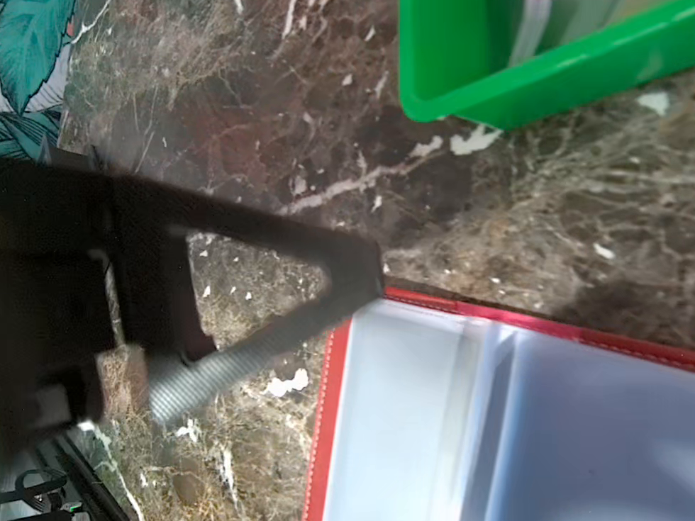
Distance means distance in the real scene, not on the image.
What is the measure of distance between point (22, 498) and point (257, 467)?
0.286m

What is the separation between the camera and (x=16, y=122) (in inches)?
23.30

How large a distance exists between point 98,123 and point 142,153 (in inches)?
4.72

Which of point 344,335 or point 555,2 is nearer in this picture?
point 555,2

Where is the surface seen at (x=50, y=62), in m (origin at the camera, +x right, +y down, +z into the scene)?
(-0.337, -0.210, 0.608)

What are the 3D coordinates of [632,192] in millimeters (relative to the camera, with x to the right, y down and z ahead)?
(80, -18, 128)

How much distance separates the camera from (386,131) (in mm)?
204

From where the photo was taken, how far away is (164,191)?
13.5cm

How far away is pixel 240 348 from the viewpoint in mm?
130

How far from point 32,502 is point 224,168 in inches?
12.70

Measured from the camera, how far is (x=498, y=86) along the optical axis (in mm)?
119

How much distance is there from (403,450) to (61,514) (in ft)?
1.088

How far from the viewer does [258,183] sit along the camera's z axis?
0.269 metres

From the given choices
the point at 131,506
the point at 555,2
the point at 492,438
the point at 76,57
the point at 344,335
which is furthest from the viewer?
the point at 76,57

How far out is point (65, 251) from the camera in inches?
5.03

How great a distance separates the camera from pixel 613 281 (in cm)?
12.8

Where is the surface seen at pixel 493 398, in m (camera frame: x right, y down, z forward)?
(0.045, 0.040, 0.139)

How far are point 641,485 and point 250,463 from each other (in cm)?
18.8

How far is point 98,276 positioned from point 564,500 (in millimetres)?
140

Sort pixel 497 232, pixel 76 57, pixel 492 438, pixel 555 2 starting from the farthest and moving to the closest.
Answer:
pixel 76 57
pixel 497 232
pixel 492 438
pixel 555 2

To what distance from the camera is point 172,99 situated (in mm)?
364

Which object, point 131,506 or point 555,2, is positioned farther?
point 131,506

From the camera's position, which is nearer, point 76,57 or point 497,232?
point 497,232
